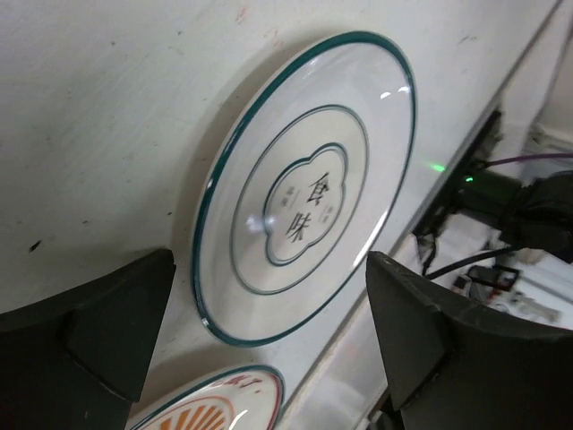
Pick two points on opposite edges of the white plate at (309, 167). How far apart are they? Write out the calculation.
Actual span ≈ 17.5 cm
Edges: (224, 339), (380, 36)
Apparent span = sqrt((380 - 224)^2 + (339 - 36)^2) = 341 px
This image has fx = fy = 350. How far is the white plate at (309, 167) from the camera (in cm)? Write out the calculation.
Depth = focal length * actual span / apparent span = 350 * 17.5 / 341 = 18.0 cm
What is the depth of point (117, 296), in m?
0.10
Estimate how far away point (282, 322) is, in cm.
25.1
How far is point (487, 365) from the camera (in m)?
0.06
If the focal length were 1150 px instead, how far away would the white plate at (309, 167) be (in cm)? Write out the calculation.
Depth = focal length * actual span / apparent span = 1150 * 17.5 / 341 = 59.0 cm
